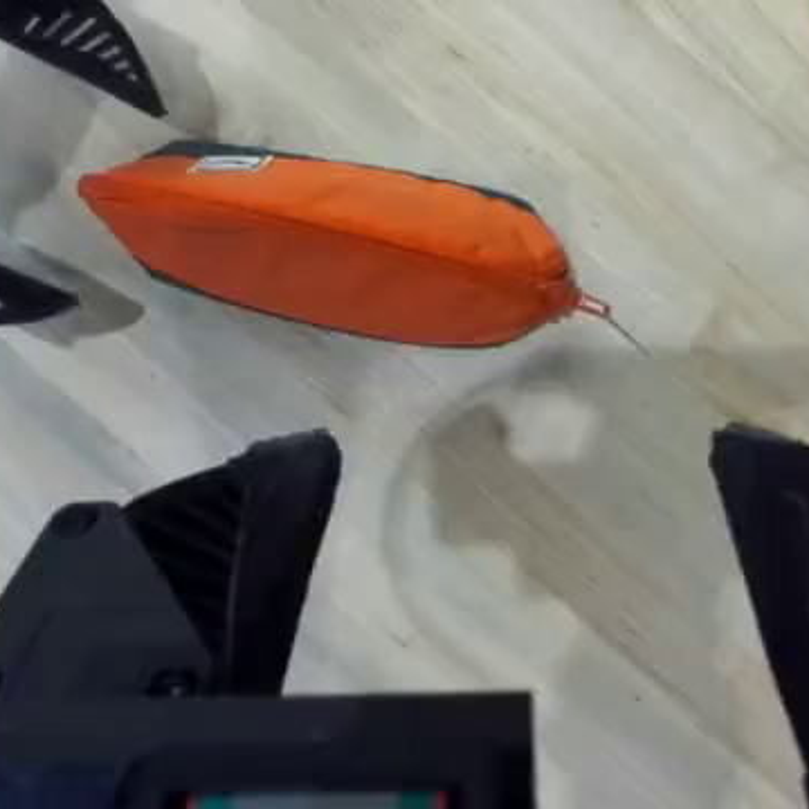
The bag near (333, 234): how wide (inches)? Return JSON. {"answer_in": 3}
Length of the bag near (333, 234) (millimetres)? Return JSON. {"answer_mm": 236}
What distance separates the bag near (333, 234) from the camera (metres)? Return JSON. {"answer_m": 0.36}
